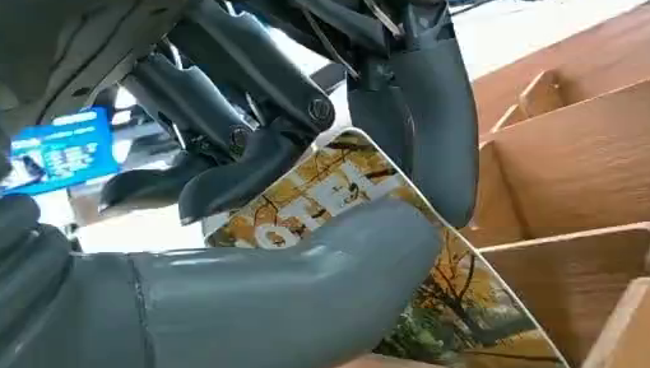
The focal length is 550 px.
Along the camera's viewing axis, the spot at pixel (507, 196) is 213 mm out.
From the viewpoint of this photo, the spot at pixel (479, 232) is 205 mm away.
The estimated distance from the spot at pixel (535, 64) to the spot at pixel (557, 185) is 78 mm.
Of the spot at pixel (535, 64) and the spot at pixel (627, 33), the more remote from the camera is the spot at pixel (535, 64).
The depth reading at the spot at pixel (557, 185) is 194 mm.
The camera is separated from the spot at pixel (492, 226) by 208 mm.
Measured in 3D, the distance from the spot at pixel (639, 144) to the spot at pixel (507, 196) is 60 mm.
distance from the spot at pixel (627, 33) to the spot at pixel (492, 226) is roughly 93 mm
